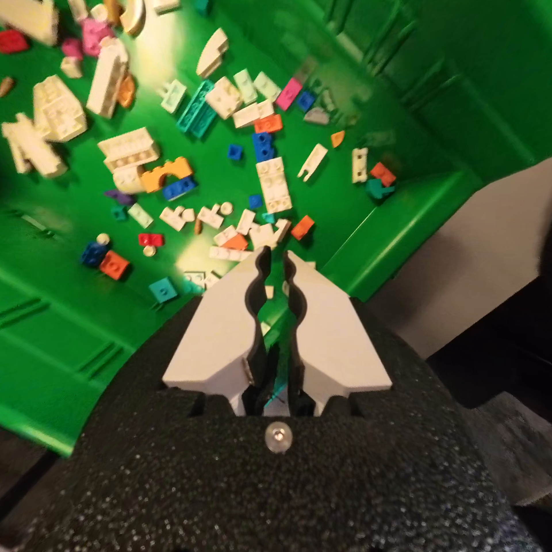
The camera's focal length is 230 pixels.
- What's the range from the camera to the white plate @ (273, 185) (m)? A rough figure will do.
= 0.16
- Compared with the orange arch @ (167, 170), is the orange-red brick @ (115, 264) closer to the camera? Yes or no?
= no
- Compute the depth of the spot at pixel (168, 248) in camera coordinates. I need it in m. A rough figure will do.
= 0.17
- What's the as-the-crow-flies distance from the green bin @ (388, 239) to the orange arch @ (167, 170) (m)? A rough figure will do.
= 0.14
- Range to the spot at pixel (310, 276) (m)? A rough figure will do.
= 0.11
